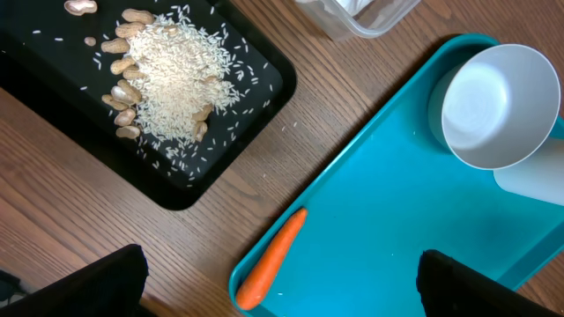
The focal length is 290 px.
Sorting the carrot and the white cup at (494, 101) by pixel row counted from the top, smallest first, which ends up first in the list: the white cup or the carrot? the white cup
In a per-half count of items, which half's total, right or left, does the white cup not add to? left
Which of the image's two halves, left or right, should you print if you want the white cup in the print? right
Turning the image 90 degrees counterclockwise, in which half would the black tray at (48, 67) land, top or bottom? bottom
